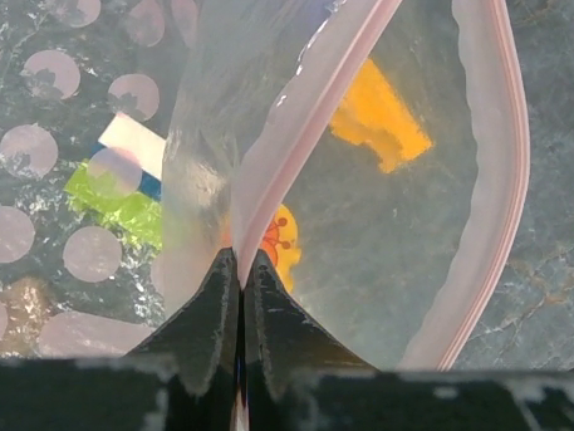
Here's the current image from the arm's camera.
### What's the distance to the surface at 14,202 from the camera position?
257 mm.

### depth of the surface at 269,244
271 mm.

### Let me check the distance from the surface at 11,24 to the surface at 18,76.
28 mm.

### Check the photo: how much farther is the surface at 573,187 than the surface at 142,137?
89 mm.

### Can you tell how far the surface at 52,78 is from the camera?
267 mm.

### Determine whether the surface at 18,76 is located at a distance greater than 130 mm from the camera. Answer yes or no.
Yes.

